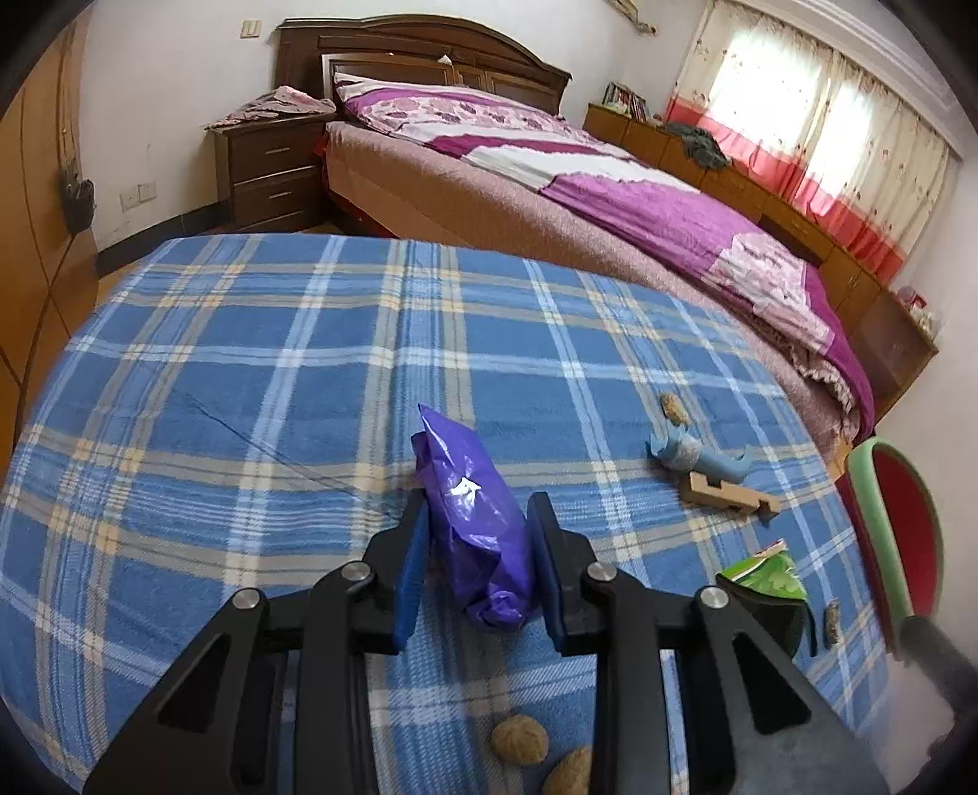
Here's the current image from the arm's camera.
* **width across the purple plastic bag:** 2.6 centimetres
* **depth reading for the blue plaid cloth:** 13.0 centimetres
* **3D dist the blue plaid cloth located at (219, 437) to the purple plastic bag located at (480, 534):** 11.7 centimetres
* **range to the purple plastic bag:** 10.0 centimetres
